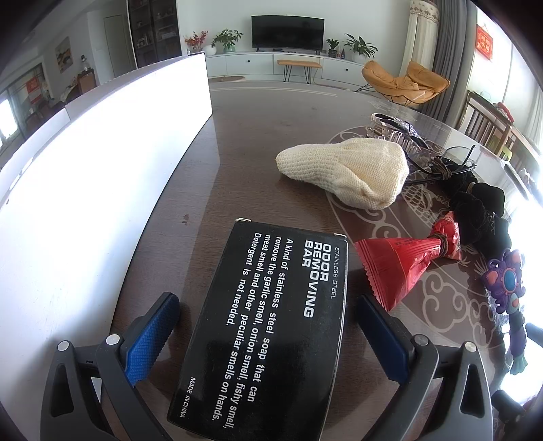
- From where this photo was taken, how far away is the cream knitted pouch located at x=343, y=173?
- 13.1 cm
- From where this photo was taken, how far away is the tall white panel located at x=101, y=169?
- 8.7 cm
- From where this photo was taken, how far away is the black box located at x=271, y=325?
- 7.6 cm
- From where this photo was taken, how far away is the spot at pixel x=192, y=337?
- 7.3 cm
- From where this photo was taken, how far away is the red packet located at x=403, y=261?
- 9.7 cm
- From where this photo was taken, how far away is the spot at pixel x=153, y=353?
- 7.4 cm
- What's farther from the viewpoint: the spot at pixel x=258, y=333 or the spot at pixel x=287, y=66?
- the spot at pixel x=287, y=66
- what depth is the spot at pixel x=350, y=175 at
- 12.8 cm
